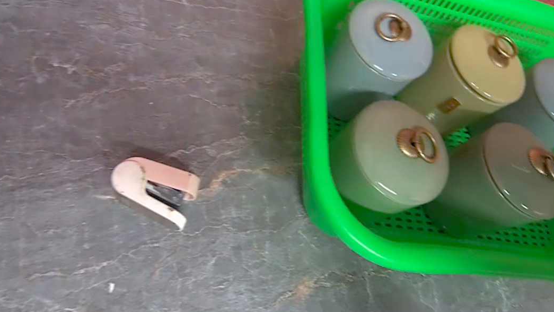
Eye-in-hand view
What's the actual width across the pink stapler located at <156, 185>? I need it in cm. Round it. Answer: 4 cm or so.
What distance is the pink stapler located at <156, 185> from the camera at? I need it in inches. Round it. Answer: That's 11 in.
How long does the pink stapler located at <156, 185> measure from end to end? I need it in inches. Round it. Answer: Somewhere around 2 in.
